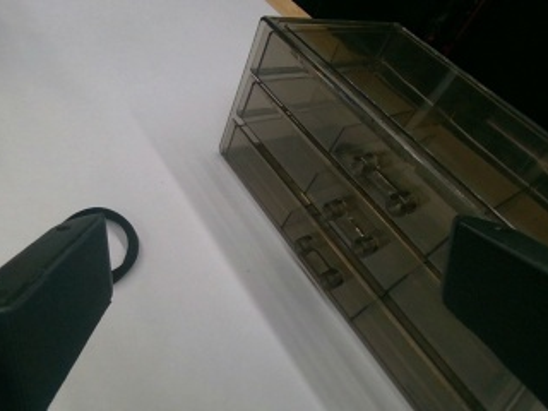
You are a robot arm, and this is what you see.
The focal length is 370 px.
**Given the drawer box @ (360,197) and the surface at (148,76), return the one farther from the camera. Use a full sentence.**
From the camera's viewpoint, the farther of the drawer box @ (360,197) and the surface at (148,76) is the surface at (148,76).

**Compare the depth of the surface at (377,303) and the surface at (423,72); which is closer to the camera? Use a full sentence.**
Comparing the surface at (377,303) and the surface at (423,72), the smaller distance from the camera belongs to the surface at (377,303).

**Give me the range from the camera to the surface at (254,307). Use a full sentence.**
Looking through the camera, the surface at (254,307) is about 8.2 in away.

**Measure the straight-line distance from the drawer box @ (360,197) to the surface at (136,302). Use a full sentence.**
The distance separating the drawer box @ (360,197) and the surface at (136,302) is roughly 5.0 in.

